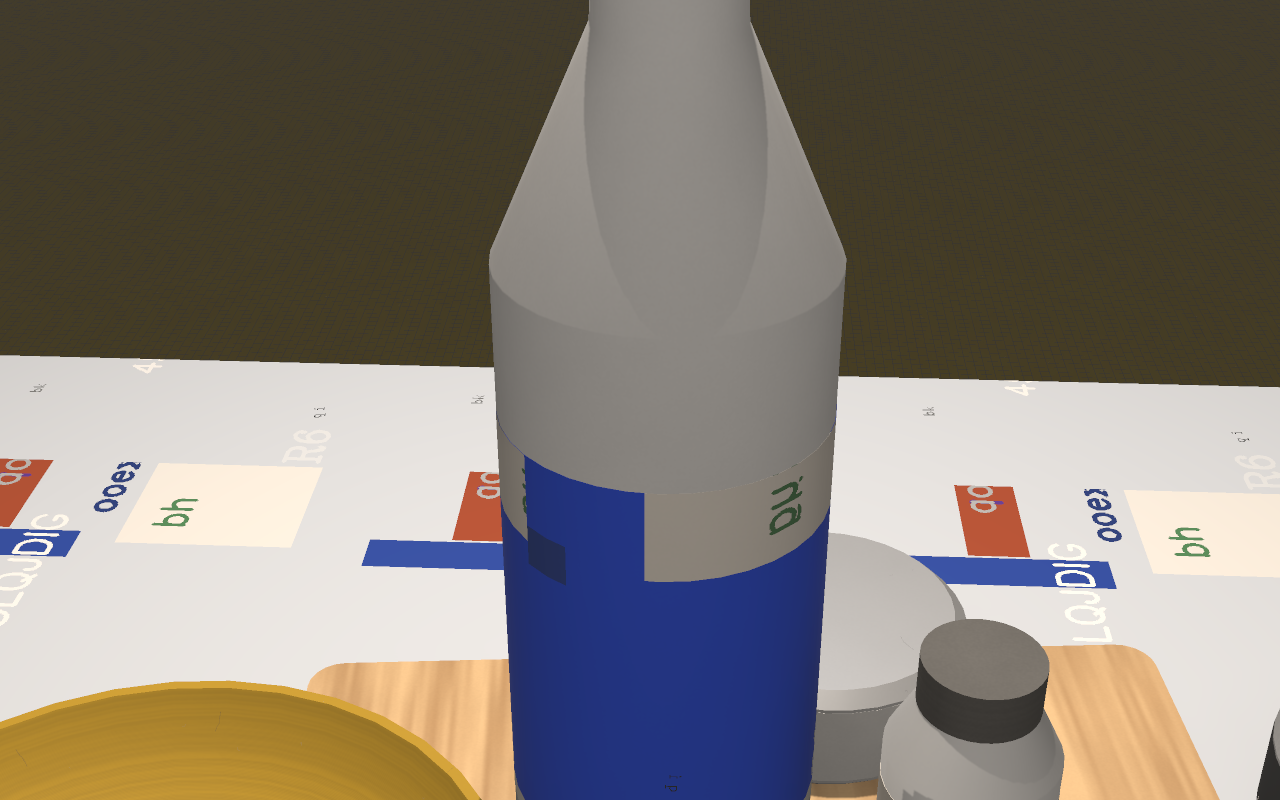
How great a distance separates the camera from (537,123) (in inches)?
127.37

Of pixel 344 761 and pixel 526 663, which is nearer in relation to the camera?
pixel 526 663

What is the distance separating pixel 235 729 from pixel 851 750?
0.171 m

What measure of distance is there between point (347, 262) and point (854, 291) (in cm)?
81.0

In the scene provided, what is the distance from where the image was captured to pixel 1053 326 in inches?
98.73

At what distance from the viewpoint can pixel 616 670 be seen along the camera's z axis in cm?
36.9

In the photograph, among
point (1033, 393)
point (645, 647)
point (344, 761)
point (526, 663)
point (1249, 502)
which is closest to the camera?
point (645, 647)

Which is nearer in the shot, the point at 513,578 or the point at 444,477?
the point at 513,578

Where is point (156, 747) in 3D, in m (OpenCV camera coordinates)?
(-0.132, 0.095, 0.458)

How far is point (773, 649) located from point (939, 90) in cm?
314.7

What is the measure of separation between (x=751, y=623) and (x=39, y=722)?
0.676ft

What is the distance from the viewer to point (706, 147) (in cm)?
32.2

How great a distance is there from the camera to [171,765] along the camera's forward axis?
458 mm

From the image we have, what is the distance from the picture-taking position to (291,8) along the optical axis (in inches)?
152.40

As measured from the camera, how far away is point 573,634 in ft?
1.210

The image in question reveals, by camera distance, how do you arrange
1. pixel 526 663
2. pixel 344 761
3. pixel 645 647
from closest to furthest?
pixel 645 647 < pixel 526 663 < pixel 344 761

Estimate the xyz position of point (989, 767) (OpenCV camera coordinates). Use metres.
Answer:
(0.081, 0.085, 0.388)

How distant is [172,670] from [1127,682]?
0.299 metres

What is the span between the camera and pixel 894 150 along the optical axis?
3.113 m

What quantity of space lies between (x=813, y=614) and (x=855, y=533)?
213mm

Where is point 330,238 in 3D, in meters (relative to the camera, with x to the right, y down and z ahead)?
(-0.512, -0.267, 2.780)

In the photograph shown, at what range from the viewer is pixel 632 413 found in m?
0.335
